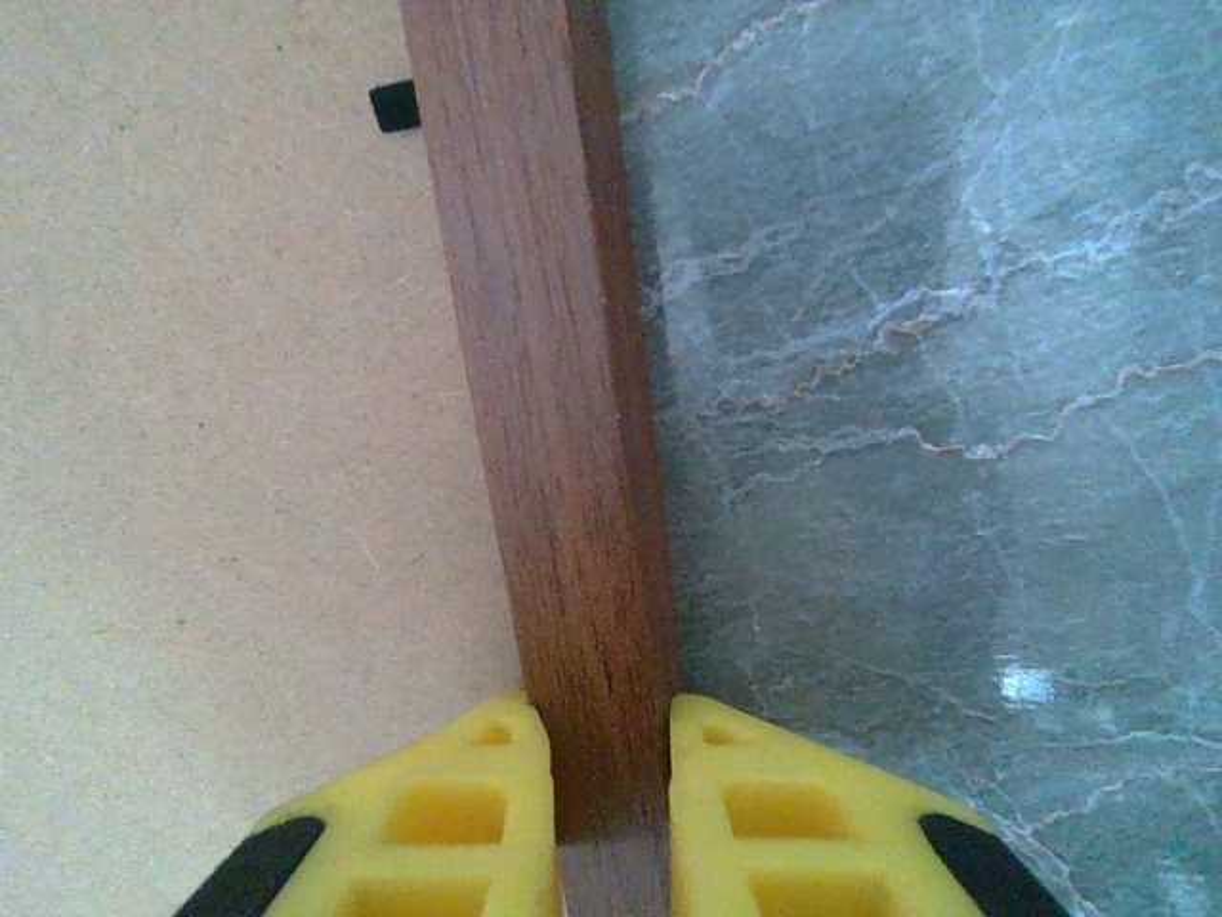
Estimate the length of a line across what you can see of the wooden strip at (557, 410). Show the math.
Real span ≈ 1.8 cm
Edges: (478, 425), (647, 395)
Span in pixels = √((647 - 478)² + (425 - 395)²) = 172 px
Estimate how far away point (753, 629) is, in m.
0.093
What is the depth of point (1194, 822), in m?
0.088
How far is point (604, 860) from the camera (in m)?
0.088
